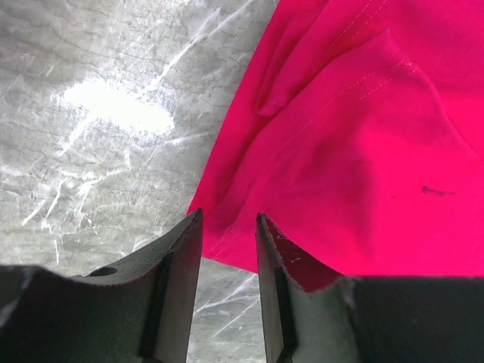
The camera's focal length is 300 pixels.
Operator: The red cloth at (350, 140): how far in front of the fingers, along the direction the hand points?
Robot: 3.8 cm forward.
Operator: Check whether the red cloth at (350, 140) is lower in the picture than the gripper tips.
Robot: No.
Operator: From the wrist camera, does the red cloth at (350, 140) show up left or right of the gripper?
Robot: It's right for the red cloth at (350, 140).
